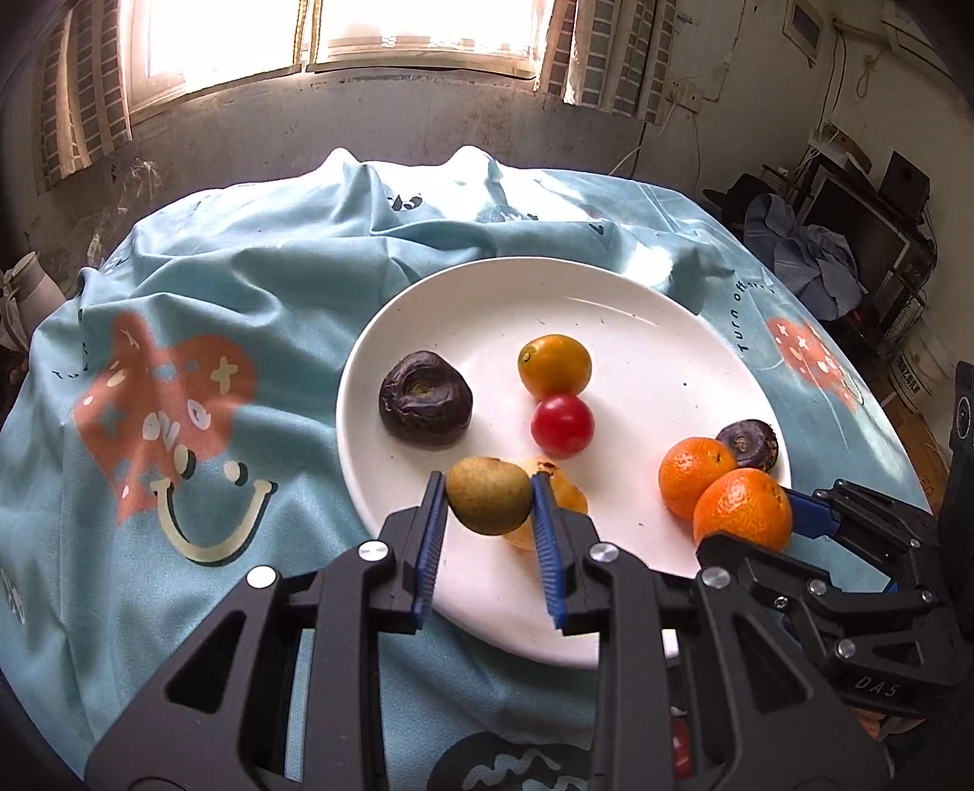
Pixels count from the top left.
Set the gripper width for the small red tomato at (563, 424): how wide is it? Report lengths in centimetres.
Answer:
3.0 cm wide.
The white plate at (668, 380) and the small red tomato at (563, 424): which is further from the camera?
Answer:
Looks like the white plate.
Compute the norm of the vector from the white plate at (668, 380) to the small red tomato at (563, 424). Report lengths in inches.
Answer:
About 4.4 in apart.
